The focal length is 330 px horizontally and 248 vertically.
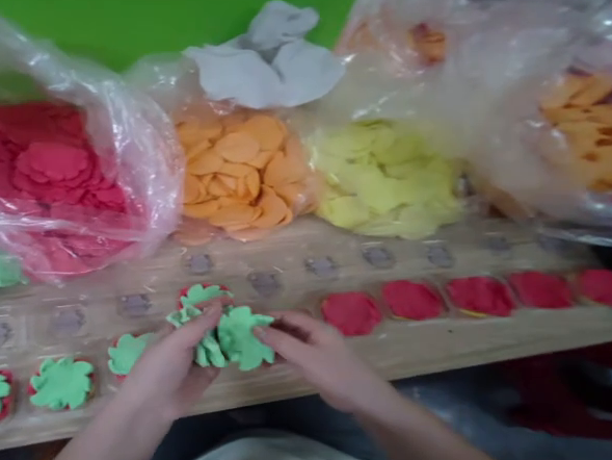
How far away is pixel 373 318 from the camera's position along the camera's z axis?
0.423 metres

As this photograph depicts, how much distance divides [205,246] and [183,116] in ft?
0.752

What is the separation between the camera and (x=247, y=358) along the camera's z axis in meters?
0.290

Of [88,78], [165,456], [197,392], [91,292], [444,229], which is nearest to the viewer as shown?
[197,392]

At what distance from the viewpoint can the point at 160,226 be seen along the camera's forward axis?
1.097ft

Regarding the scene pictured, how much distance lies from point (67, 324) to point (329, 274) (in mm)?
349

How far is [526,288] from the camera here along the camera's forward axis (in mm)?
519

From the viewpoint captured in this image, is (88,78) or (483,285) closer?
(88,78)

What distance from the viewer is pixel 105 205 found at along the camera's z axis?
0.384 m

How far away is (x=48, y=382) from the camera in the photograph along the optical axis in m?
0.252

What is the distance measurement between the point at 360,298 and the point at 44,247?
14.75 inches

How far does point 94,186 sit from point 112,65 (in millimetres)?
173

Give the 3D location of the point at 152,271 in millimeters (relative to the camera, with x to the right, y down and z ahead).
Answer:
(-190, 68, 378)

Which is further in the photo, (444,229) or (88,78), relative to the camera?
(444,229)

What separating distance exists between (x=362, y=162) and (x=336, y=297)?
27.6 centimetres

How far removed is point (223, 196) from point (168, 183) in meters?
0.112

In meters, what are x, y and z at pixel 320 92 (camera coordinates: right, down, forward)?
(0.010, -0.223, 0.457)

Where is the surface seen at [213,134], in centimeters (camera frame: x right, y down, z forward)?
(-12.9, -17.8, 46.1)

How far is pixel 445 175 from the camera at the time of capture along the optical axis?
55.5 cm

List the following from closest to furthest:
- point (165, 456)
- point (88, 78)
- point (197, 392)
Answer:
point (197, 392)
point (88, 78)
point (165, 456)

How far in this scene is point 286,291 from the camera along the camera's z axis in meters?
0.433

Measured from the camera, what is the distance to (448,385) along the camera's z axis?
3.859ft
